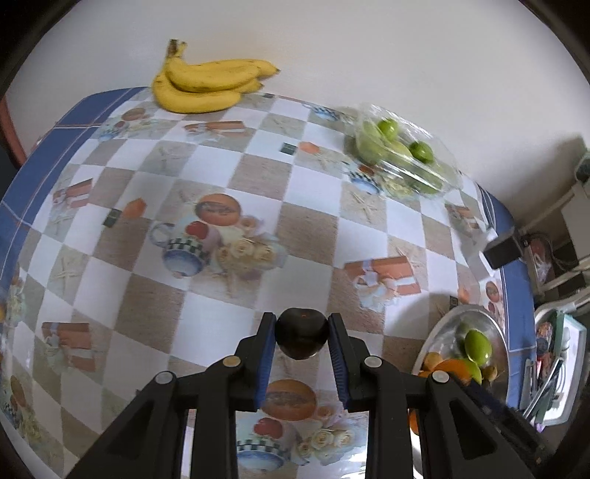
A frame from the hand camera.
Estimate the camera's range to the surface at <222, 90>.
274 millimeters
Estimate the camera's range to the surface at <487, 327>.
230 millimeters
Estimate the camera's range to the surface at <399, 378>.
68 millimeters
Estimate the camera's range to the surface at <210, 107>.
281 millimeters
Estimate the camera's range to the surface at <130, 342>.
157 millimeters
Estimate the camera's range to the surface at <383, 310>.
228 millimeters
